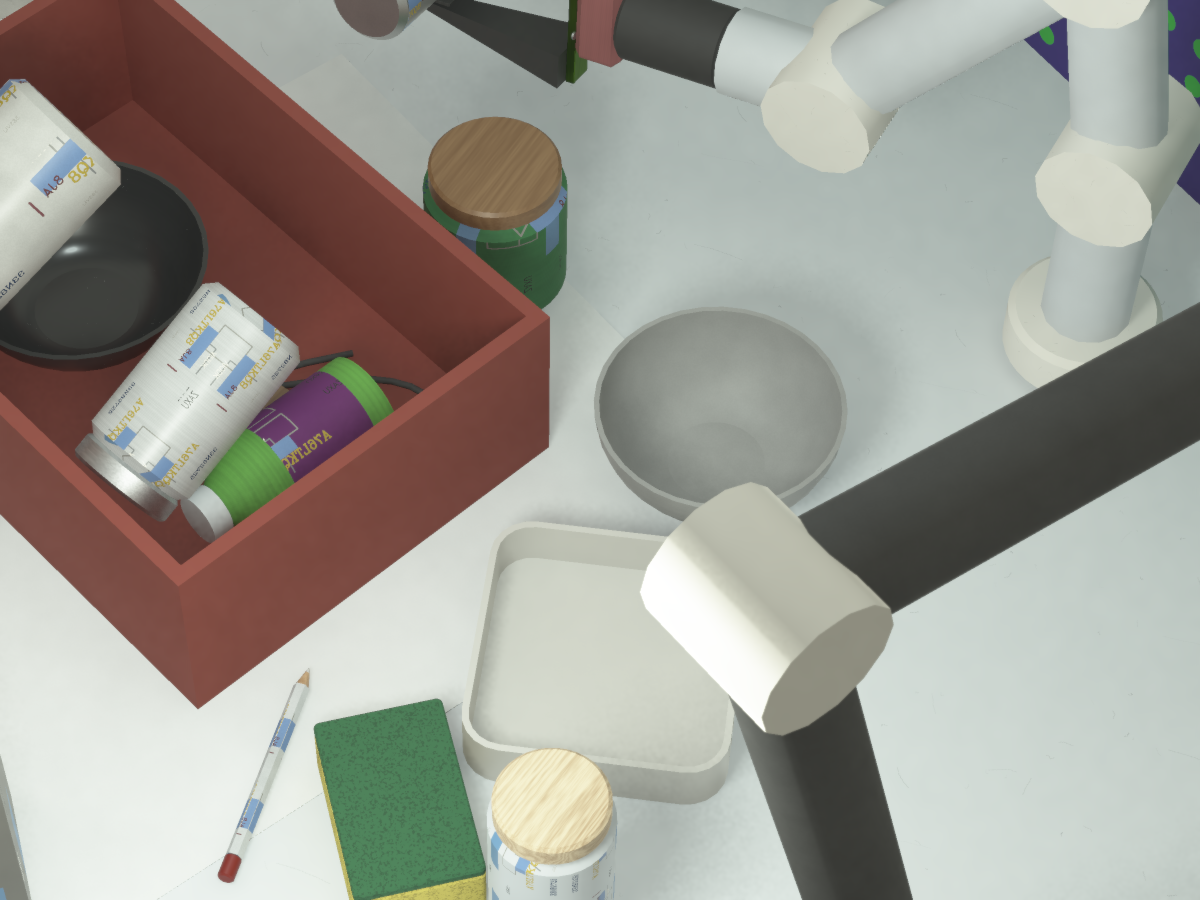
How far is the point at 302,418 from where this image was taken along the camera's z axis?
177.0 centimetres

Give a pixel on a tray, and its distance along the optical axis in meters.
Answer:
[590,668], 1.746 meters

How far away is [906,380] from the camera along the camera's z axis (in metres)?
1.87

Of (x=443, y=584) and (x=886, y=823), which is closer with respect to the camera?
(x=886, y=823)

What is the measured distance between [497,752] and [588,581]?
0.14 metres

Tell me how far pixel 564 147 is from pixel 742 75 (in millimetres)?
178

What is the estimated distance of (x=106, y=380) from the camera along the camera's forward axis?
1857 millimetres

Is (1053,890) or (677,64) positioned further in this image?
(677,64)

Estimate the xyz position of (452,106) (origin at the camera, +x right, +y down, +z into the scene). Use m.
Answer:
(-0.092, -0.215, 1.993)

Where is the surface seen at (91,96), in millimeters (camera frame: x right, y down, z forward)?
(-312, -217, 1955)

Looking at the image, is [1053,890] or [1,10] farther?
[1,10]

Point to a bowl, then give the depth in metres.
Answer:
(718, 408), 1.849 metres

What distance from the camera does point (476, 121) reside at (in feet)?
6.08

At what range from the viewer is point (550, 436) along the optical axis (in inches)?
72.52

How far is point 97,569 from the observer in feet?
5.65

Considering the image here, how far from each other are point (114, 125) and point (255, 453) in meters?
0.32

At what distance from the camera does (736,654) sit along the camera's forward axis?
42.83 inches

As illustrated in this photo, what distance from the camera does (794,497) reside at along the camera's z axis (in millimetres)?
1758

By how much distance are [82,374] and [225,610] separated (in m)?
0.24
